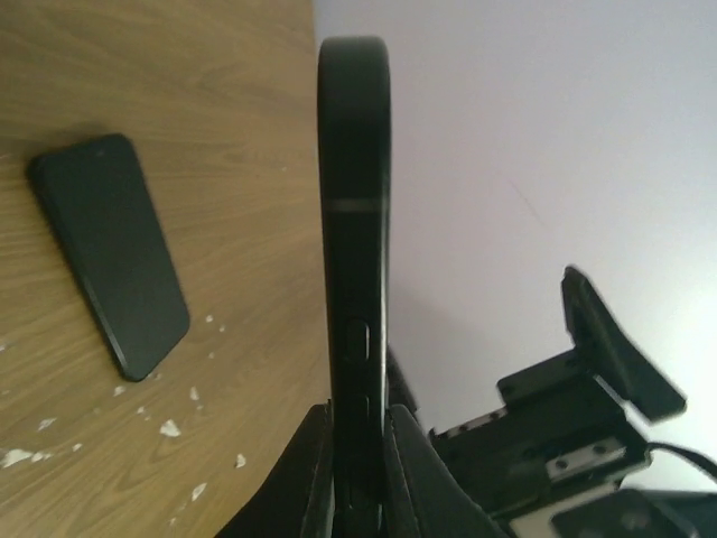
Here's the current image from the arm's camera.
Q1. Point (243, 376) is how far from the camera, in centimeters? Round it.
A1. 42 cm

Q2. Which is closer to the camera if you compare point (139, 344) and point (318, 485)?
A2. Point (318, 485)

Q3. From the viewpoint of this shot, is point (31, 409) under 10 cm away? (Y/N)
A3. N

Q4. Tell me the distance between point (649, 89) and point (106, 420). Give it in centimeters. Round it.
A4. 73 cm

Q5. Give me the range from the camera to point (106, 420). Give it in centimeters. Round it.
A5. 26 cm

